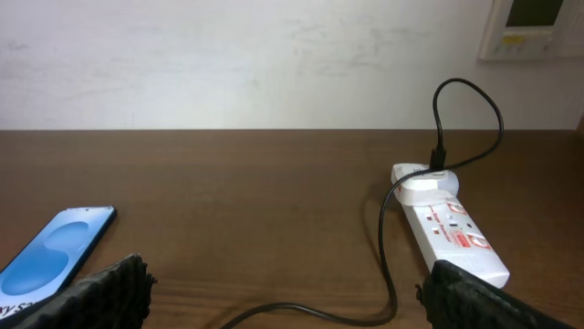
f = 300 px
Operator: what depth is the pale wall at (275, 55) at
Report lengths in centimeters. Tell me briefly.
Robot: I'd estimate 55.7 cm.
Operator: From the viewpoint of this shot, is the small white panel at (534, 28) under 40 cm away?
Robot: No
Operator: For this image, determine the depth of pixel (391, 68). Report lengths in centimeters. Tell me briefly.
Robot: That's 56.1 cm.
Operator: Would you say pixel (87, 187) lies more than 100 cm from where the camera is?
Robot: No
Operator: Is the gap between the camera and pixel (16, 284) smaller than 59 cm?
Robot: Yes
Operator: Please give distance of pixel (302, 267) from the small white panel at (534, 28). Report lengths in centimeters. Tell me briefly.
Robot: It comes to 57.2 cm.
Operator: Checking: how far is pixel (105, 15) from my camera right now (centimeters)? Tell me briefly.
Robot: About 53.4 cm from the camera.
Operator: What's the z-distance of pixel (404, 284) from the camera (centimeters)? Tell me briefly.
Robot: The camera is 28.9 cm from pixel (404, 284).
